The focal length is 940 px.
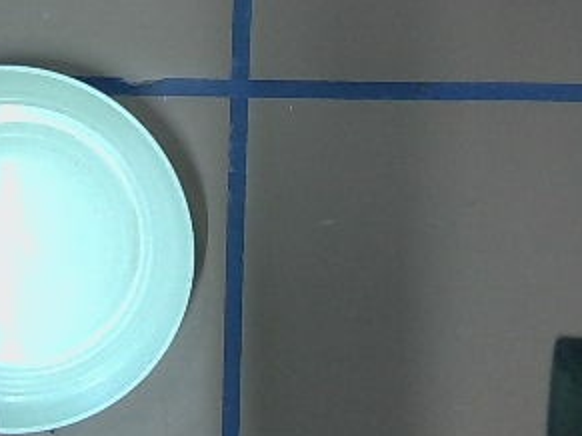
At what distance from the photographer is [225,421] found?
1.777 feet

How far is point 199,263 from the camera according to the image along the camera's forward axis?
1.713 ft

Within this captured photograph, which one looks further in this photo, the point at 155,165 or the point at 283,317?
the point at 283,317

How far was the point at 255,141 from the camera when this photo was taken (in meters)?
0.512

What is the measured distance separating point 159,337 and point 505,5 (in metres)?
0.259

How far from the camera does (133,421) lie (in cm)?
53.7

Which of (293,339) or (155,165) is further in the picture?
(293,339)

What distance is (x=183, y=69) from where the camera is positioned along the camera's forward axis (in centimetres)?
50.1

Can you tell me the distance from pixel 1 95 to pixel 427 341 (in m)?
0.272

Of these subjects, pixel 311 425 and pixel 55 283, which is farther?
pixel 311 425

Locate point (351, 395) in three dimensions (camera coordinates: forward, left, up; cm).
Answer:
(54.5, -3.3, -9.9)

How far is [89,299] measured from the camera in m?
0.515

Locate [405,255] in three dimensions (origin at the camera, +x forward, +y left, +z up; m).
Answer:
(0.532, -0.063, -0.020)

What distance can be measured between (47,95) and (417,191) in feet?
0.684

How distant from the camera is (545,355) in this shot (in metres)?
0.551

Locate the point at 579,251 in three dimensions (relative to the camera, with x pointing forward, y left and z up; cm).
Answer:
(54.1, -15.9, -1.7)

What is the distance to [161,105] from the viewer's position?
50.3 cm

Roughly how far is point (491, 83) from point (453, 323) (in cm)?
13.6

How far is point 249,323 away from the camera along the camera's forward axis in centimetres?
53.2

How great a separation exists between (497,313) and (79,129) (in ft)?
0.833
